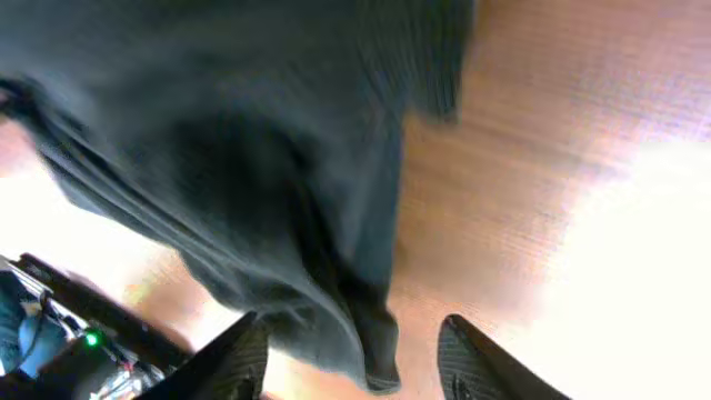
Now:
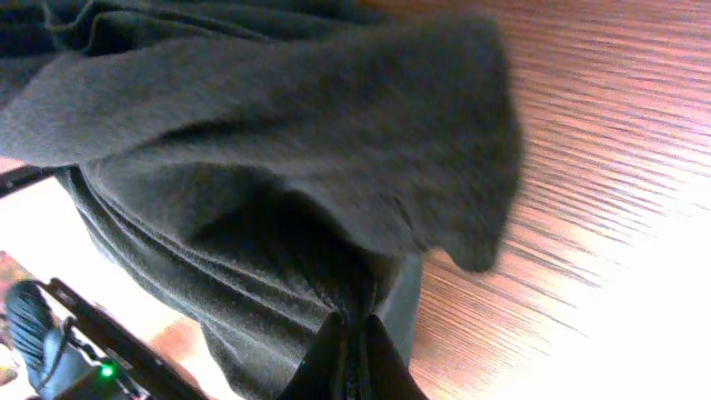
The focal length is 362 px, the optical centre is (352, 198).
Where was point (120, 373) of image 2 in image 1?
[106, 341]
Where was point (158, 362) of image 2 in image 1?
[145, 329]
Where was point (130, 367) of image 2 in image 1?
[116, 334]
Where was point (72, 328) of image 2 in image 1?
[50, 301]
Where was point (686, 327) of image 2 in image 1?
[647, 193]
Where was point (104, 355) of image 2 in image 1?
[88, 325]
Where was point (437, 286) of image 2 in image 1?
[420, 191]
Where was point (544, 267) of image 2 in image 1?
[521, 154]
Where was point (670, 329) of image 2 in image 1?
[633, 197]
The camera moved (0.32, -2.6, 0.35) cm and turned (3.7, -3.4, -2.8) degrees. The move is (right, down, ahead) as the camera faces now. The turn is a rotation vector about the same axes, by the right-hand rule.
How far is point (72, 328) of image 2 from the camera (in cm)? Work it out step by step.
Same point in image 1: (50, 301)
Lens distortion: small
Corrected for the turn = (50, 301) rotated by (-3.7, 3.4, 2.8) degrees = (75, 307)
Parallax in y = 307 - 328 = -21 px
Pixels from centre = 307 - 198 = 109 px
Depth = (focal length · move down - pixels from centre · move ahead) / parallax = (362 · (-2.6) - 109 · 0.35) / (-21) = (-941.2 - 38.15) / (-21) = -979.35 / (-21) = 46.6 cm
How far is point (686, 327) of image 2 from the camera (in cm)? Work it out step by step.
Same point in image 1: (647, 193)
Lens distortion: small
Corrected for the turn = (647, 193) rotated by (-3.7, 3.4, 2.8) degrees = (685, 233)
Parallax in y = 233 - 327 = -94 px
Pixels from centre = 233 - 198 = 35 px
Depth = (focal length · move down - pixels from centre · move ahead) / parallax = (362 · (-2.6) - 35 · 0.35) / (-94) = (-941.2 - 12.25) / (-94) = -953.45 / (-94) = 10.1 cm
